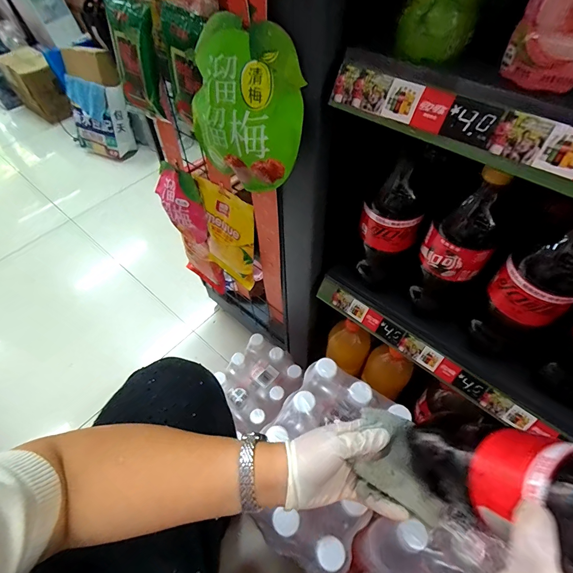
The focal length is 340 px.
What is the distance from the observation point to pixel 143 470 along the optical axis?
12.11 inches

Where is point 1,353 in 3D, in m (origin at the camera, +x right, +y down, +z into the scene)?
(-1.323, 0.312, 1.595)

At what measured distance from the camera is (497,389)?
0.46 m

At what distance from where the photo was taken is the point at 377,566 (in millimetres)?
431

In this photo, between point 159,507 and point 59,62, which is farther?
point 59,62

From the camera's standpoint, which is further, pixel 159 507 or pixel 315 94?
pixel 315 94

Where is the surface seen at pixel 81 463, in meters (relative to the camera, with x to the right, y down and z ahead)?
(-0.187, 0.161, 0.314)

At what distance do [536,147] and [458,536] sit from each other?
1.341ft

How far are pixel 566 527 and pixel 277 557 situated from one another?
0.71 m

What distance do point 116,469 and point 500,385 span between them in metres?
0.47

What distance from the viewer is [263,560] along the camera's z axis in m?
0.74

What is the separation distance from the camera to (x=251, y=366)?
0.75 m

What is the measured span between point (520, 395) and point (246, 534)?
640 millimetres

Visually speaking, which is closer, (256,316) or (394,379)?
(394,379)

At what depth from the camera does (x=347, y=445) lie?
12.82 inches

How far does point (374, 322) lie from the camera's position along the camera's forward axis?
546 millimetres

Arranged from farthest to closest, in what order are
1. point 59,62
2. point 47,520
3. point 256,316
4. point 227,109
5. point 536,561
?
1. point 59,62
2. point 256,316
3. point 227,109
4. point 47,520
5. point 536,561

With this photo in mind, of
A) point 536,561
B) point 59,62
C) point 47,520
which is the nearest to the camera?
point 536,561

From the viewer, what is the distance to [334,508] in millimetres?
414

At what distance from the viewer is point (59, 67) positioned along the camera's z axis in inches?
70.23

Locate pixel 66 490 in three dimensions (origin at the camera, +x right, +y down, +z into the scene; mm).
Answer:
(-191, 177, 299)

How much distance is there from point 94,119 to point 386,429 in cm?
181.0

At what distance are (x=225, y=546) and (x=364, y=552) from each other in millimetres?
444
